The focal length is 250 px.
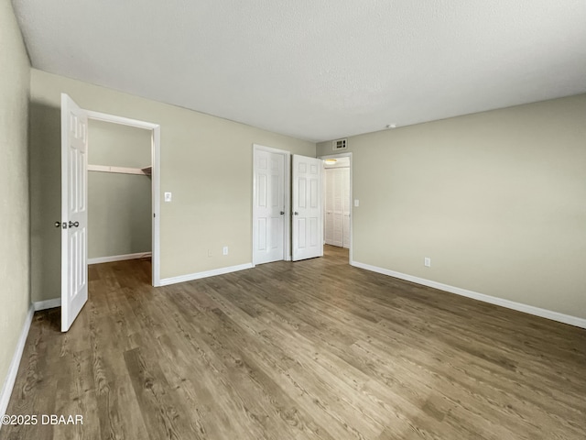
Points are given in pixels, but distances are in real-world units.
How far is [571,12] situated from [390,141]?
2625mm

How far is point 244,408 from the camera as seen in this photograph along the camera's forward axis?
1.47m

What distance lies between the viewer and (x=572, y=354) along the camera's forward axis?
2.10m

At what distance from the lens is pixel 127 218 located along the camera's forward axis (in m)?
5.09

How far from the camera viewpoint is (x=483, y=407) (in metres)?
1.52

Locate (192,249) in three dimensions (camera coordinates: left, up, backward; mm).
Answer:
(1489, -442, -3711)

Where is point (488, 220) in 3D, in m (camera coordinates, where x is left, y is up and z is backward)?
(-2.51, -0.01, -3.21)

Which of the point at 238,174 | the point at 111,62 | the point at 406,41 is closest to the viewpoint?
the point at 406,41

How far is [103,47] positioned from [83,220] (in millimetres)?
1719

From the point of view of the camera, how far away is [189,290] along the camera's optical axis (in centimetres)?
332

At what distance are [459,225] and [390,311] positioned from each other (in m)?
1.66

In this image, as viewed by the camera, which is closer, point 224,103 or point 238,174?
point 224,103

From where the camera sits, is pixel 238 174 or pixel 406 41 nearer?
pixel 406 41

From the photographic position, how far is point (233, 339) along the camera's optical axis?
7.20 ft

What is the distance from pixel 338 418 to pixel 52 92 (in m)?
3.87

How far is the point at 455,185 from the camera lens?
3.48m

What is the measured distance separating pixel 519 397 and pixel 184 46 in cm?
349

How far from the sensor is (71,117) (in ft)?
7.61

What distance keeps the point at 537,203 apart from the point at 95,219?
683cm

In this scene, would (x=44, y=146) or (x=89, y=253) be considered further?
(x=89, y=253)

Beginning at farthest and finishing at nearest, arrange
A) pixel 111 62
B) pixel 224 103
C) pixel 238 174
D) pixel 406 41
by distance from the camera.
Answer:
1. pixel 238 174
2. pixel 224 103
3. pixel 111 62
4. pixel 406 41

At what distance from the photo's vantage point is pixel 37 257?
2.58 m

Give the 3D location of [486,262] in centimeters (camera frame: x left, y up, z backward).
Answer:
(-251, -55, -324)
